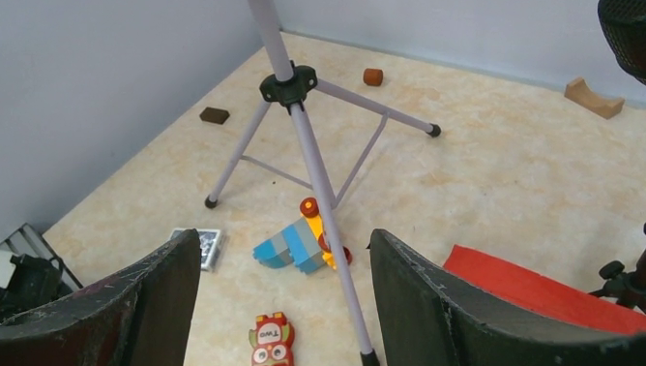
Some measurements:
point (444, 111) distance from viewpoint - 72 cm
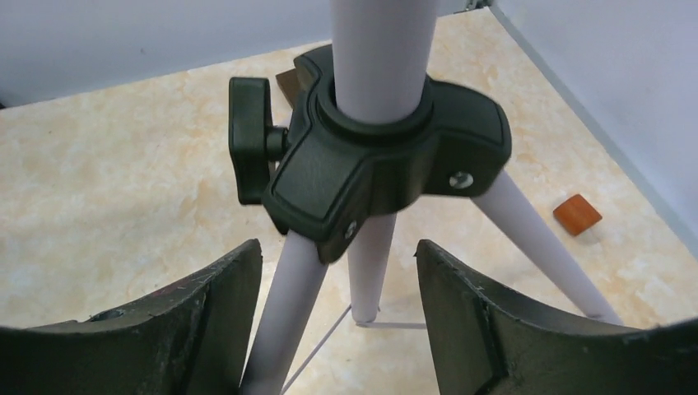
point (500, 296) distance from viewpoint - 9 cm
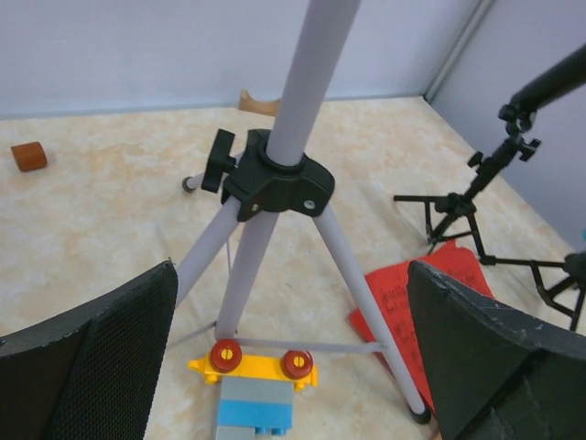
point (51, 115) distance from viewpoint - 55 cm
